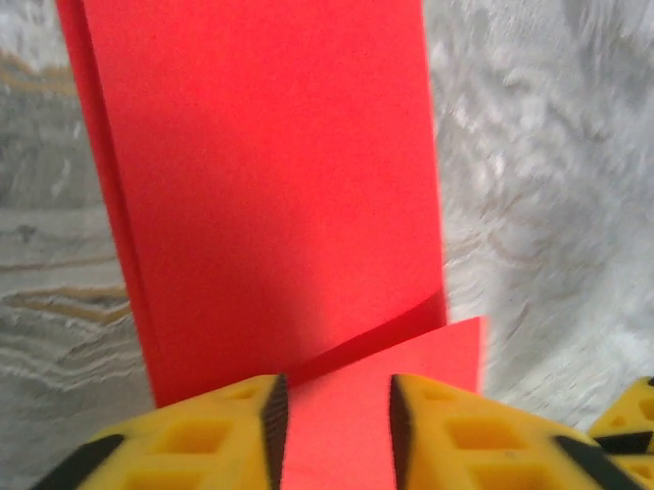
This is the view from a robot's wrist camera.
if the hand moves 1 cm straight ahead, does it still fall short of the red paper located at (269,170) Yes.
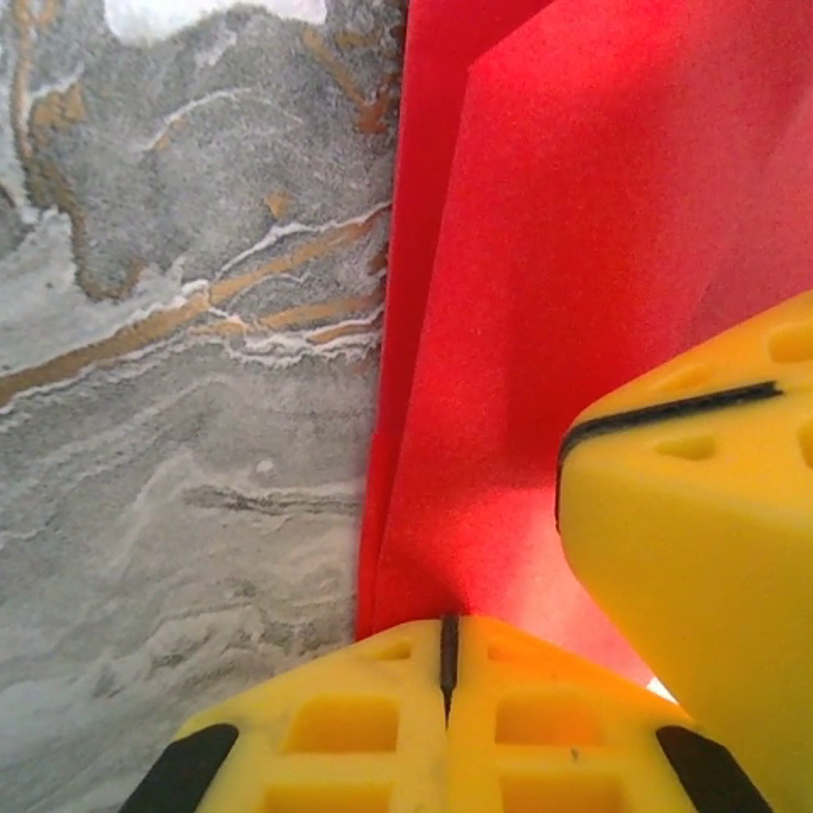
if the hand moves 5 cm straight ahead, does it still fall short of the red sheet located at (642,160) No.
